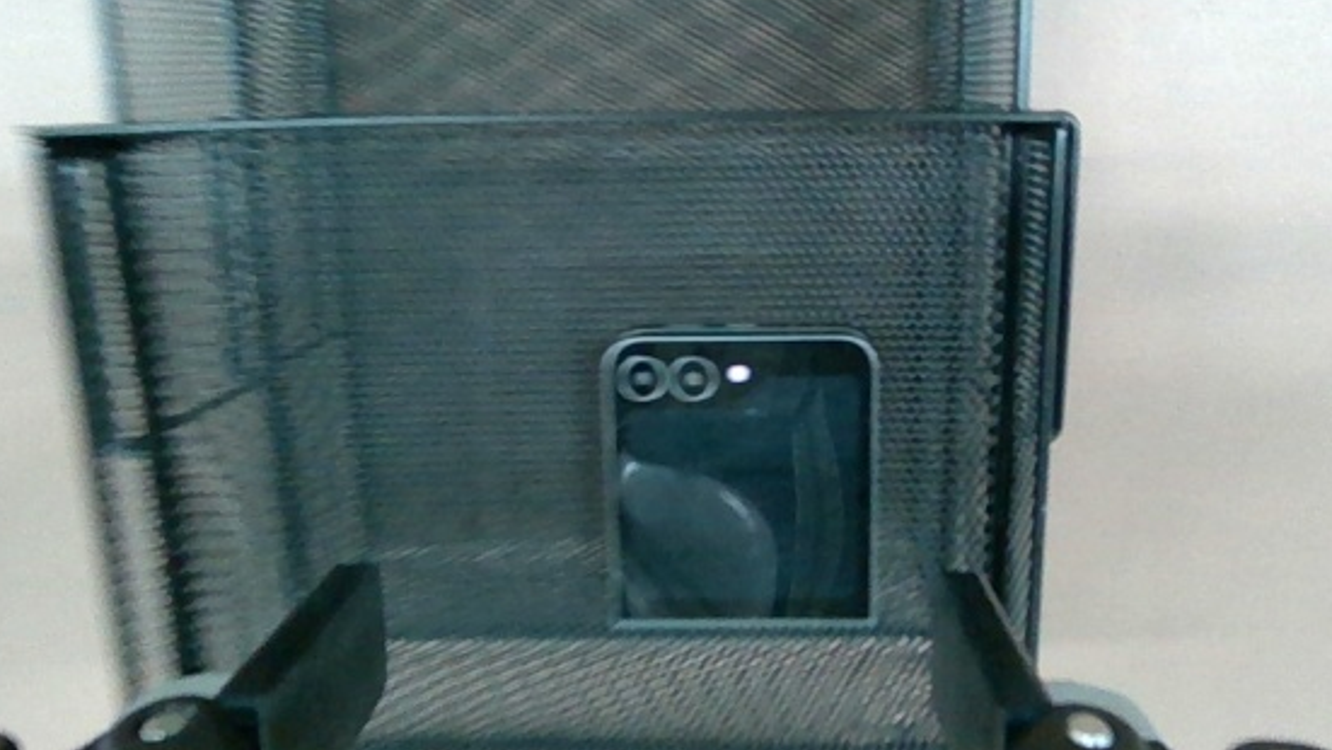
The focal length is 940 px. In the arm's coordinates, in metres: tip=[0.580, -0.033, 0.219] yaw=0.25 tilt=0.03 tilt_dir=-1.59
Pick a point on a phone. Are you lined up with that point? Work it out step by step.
Phone: at (740, 431)
Spot straight below the gripper: (688, 428)
Offset right in the image ≈ 0.014 m
Offset up in the image ≈ -0.001 m
Image right, in the arm's axes = (cos(yaw), sin(yaw)) = (cos(0.25), sin(0.25)) = (0.969, 0.247)
Image up, in the arm's axes = (-sin(yaw), cos(yaw)) = (-0.247, 0.969)
Move = offset right * image right + offset up * image up = 0.014 * (0.969, 0.247) + (-0.001) * (-0.247, 0.969) = (0.014, 0.002) m
New position = tip + move = (0.580, -0.033) + (0.014, 0.002) = (0.594, -0.031) m
Length of the move = sqrt(0.014^2 + 0.002^2) = 0.014 m
Lined up (within 0.02 m)? 0.014 < 0.02, so yes
